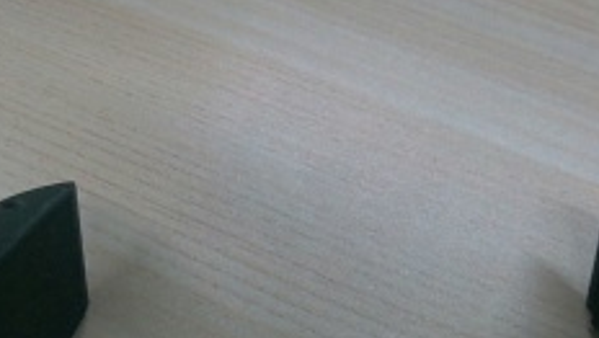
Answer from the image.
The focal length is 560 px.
[INFO] the spot at pixel (x=19, y=184) depth value (centimeters): 7
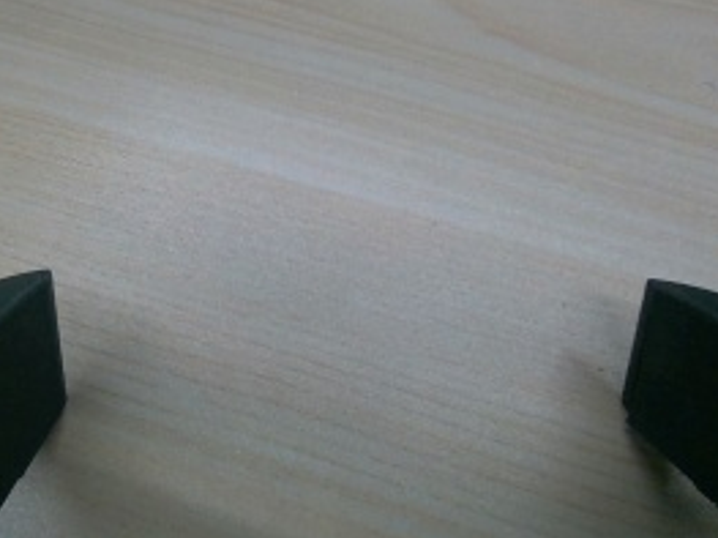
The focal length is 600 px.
[INFO] the spot at pixel (x=596, y=203) depth value (centimeters): 8
